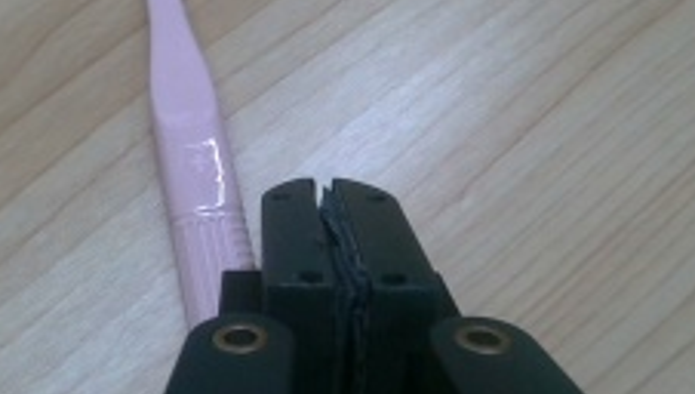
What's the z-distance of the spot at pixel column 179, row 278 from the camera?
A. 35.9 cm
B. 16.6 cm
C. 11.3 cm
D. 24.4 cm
C
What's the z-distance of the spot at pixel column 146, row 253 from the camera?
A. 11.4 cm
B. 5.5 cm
A
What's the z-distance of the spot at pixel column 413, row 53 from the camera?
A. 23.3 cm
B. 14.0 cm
B
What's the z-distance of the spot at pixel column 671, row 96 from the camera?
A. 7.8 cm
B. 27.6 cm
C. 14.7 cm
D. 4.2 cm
C
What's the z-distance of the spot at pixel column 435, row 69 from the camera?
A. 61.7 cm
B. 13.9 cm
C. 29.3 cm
B
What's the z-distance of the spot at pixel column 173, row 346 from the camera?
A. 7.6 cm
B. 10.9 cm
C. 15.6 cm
B
